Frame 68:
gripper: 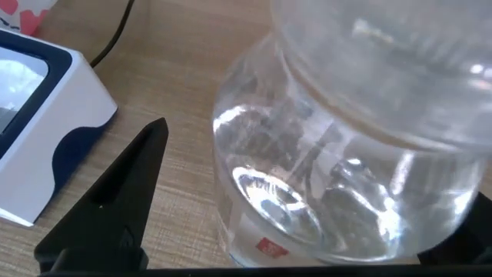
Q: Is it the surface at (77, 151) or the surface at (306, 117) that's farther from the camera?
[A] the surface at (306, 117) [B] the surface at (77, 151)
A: [A]
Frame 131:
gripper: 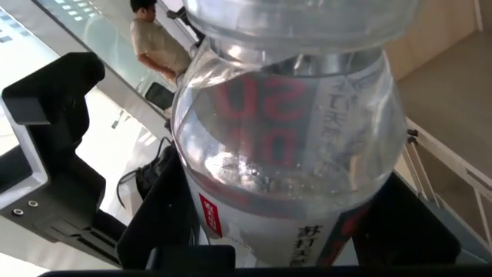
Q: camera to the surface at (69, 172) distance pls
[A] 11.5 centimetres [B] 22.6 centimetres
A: [B]
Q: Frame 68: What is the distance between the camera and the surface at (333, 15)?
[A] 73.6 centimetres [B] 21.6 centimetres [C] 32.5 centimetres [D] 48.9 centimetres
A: [C]
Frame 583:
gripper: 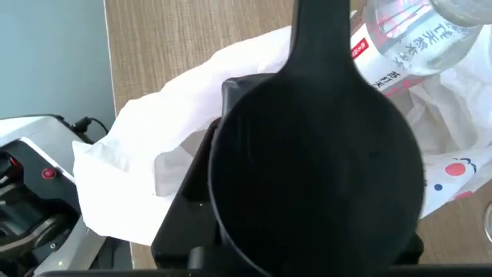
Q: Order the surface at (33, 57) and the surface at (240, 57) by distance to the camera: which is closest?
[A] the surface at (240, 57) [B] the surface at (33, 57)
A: [A]
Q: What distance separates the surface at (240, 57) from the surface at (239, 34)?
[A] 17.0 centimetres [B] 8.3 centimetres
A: [B]
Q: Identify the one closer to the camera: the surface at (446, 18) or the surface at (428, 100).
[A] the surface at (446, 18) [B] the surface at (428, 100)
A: [A]
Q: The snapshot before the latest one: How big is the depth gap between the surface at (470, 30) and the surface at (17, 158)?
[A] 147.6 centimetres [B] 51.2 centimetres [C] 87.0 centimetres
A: [B]
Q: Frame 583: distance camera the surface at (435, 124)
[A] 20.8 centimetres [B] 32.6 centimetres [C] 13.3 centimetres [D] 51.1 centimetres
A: [A]
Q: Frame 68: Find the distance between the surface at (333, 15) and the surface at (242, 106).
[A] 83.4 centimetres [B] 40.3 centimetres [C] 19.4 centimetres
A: [C]
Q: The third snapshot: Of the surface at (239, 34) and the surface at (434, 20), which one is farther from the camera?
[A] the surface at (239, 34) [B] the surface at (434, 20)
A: [A]
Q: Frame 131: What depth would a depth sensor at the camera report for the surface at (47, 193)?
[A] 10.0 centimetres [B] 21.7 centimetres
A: [B]
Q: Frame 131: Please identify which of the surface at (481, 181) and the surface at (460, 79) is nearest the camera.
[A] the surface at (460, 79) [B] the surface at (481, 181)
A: [B]
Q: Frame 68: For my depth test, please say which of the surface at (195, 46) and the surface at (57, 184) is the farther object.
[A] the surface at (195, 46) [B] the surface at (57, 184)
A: [A]
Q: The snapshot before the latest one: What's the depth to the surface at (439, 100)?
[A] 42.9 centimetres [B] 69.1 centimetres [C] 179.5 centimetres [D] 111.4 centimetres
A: [B]
